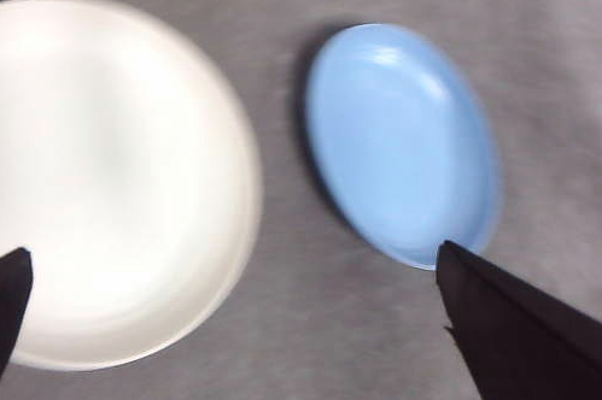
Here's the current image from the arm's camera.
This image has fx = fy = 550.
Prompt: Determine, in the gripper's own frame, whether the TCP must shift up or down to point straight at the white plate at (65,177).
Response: down

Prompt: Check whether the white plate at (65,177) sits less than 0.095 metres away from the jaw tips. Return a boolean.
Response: false

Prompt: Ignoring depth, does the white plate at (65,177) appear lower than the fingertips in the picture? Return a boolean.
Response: false

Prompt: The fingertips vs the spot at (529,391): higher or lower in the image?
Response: higher

